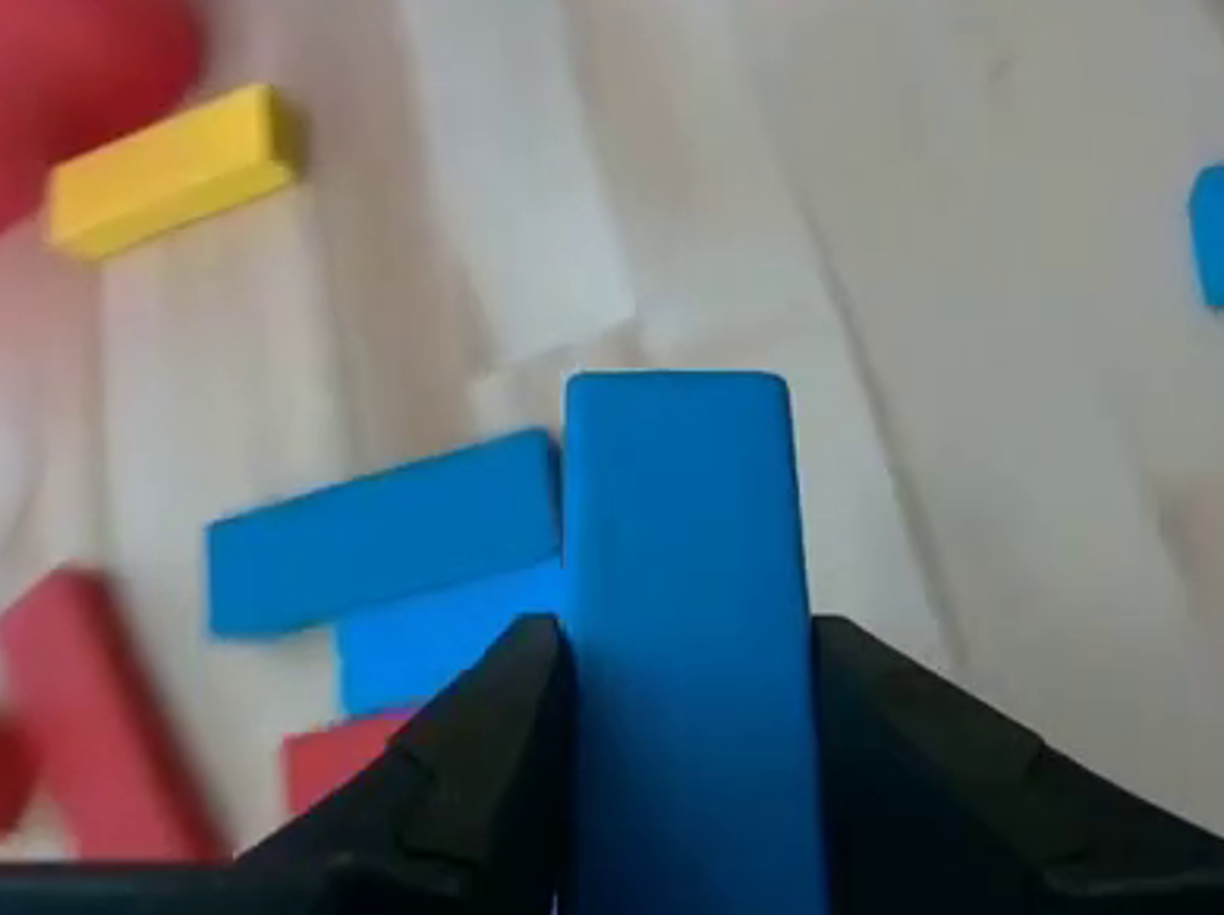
Query: In this wrist-camera image, is the blue block at (693, 907) farther from the camera than the yellow block at (212, 155) or closer to it?
Result: Closer.
Query: Is the yellow block at (212, 155) under 40 mm wide?
Result: Yes.
Query: In image coordinates, is the blue block at (693, 907) located right or left of the red block at (121, 781)?
Result: Right.
Query: With the gripper camera fixed, should the yellow block at (212, 155) be shifted right or left to centre it horizontally?
Result: Right.
Query: hey, quick one: if someone slid the red block at (121, 781) over to the blue block at (693, 907), would it be getting closer to the camera or farther from it?
Result: Closer.
